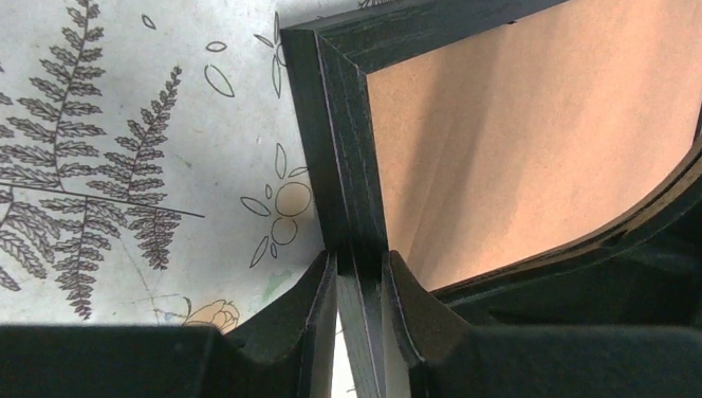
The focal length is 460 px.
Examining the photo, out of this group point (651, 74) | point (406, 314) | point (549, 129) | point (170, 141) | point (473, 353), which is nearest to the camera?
point (473, 353)

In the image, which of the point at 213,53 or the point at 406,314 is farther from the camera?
the point at 213,53

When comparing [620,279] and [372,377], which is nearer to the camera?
[620,279]

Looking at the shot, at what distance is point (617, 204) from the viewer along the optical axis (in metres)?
0.291

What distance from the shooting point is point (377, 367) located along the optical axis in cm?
16.9

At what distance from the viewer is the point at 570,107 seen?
0.217m

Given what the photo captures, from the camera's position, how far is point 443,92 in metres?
0.158

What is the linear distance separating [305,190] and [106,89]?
0.198 ft

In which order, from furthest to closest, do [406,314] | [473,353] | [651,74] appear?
[651,74]
[406,314]
[473,353]

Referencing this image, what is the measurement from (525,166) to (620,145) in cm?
10.7

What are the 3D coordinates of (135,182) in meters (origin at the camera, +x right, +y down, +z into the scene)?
(-0.049, -0.004, 0.105)

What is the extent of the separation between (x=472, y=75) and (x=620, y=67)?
13.1 cm

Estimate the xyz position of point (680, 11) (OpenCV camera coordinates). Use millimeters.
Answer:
(212, -121, 281)

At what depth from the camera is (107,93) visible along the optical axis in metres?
0.096

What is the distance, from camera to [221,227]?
0.405 ft

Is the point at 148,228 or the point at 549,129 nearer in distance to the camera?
the point at 148,228

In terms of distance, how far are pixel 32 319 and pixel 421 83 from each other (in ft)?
0.403

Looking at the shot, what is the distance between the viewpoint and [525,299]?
140 mm

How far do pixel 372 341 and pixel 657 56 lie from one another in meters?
0.256

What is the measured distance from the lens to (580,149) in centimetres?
23.7

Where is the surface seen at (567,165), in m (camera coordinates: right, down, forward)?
(0.112, -0.017, 0.231)

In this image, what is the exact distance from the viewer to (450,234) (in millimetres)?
183

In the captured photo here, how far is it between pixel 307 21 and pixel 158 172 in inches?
2.18
